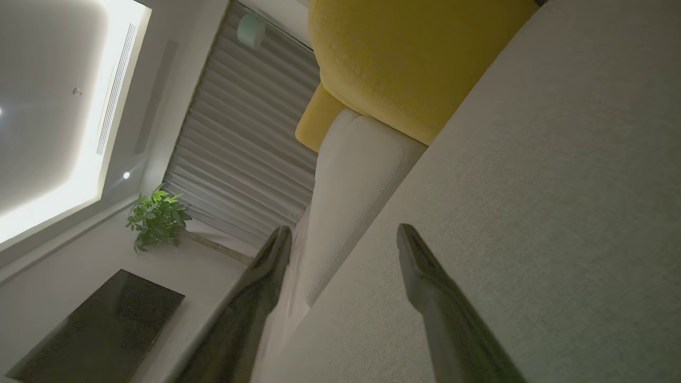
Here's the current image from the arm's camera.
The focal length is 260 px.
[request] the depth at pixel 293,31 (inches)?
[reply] 106.8 in, roughly.
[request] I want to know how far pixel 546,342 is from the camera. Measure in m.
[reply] Roughly 0.152 m.
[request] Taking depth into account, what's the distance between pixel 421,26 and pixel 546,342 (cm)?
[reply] Around 50.2 cm, point to point.
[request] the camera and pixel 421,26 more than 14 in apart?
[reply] yes
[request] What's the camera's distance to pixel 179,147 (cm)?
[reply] 379.0 cm from the camera.
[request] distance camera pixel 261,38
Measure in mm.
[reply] The camera is 2895 mm from pixel 261,38.
